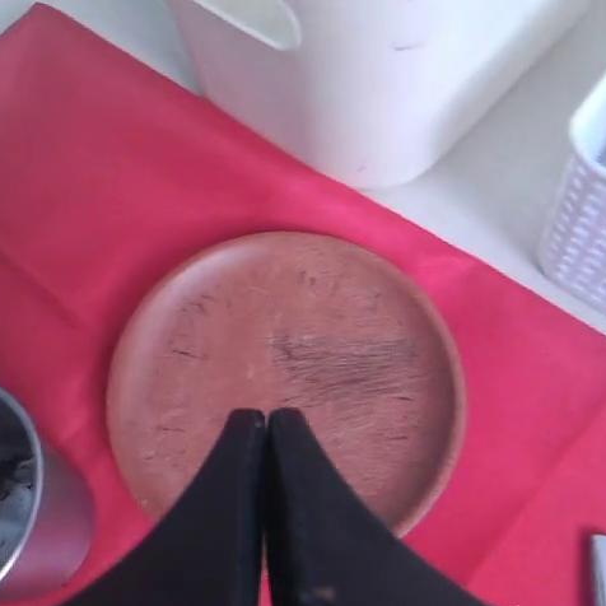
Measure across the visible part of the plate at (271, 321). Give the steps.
Physical size ≈ 15.1 cm
Edge pixels: (112, 367), (462, 391)
Apparent size = √((462 − 112)² + (391 − 367)²) = 351 px
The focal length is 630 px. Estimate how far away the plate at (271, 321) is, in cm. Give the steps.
Distance from the camera = focal length × physical size ÷ apparent size = 630 × 15.1 ÷ 351 = 27.1 cm
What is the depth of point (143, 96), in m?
0.359
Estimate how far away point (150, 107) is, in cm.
35.7
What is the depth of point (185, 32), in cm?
31.3
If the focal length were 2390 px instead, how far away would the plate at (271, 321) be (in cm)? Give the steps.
Distance from the camera = focal length × physical size ÷ apparent size = 2390 × 15.1 ÷ 351 = 102.8 cm
